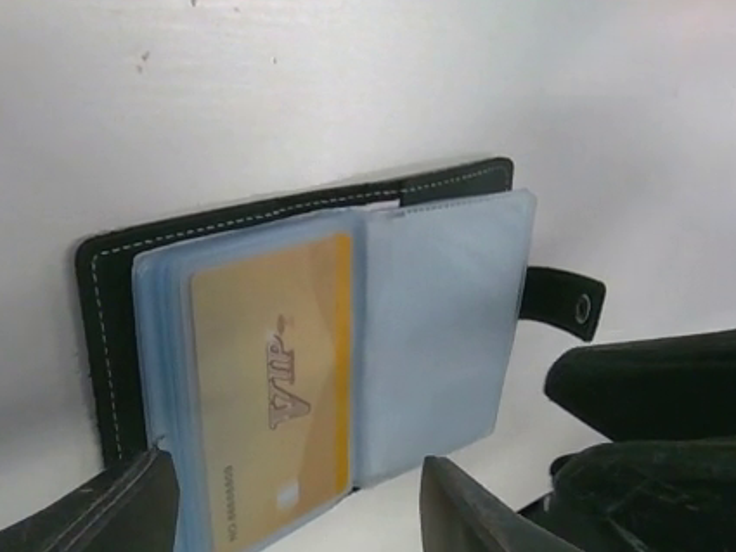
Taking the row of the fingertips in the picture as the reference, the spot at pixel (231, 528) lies below it.
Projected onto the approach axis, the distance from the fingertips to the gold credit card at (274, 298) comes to 61 mm.
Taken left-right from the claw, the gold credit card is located 8 mm left.
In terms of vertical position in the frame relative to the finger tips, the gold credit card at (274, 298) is further up.
